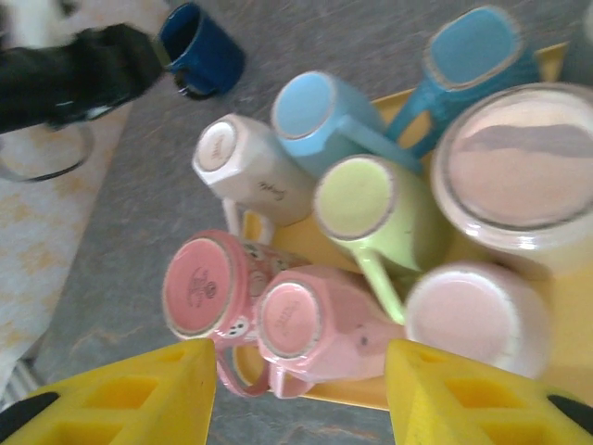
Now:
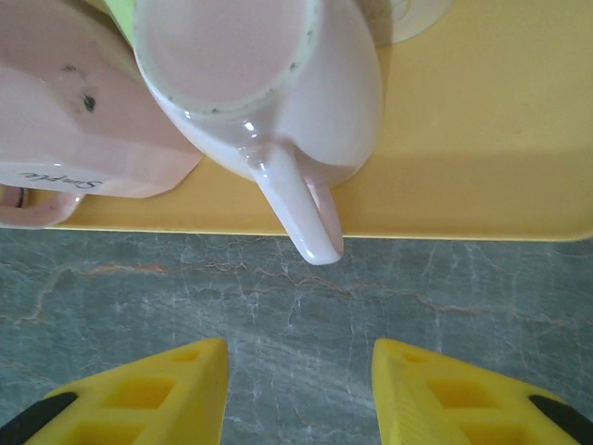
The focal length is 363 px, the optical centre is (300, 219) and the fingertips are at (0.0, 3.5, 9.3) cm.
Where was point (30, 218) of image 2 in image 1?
[290, 390]
